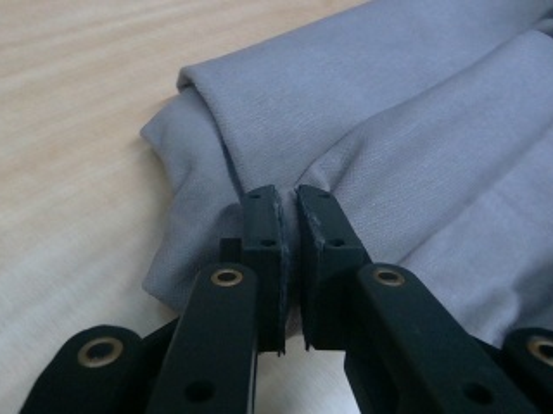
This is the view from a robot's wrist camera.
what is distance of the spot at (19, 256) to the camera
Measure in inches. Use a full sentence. Along the camera's viewing axis, the spot at (19, 256) is 4.1 inches out.
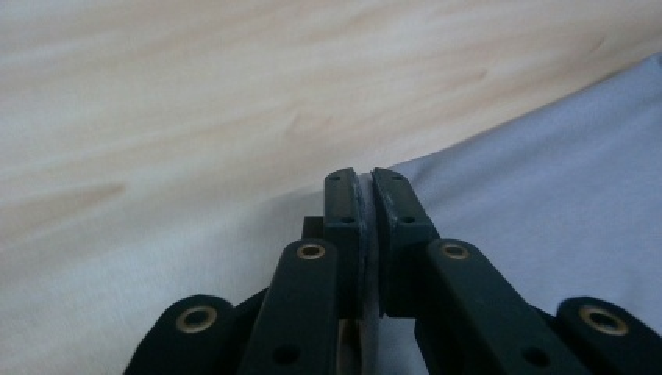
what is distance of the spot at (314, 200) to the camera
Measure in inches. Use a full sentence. Along the camera's viewing axis, the spot at (314, 200) is 5.1 inches out.
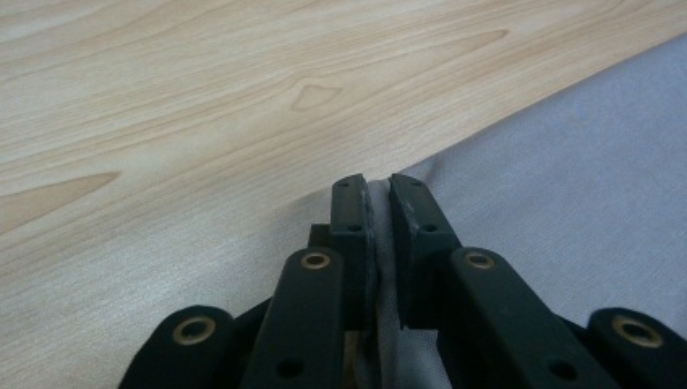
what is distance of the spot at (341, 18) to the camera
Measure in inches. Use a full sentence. Along the camera's viewing axis, the spot at (341, 18) is 6.3 inches out.
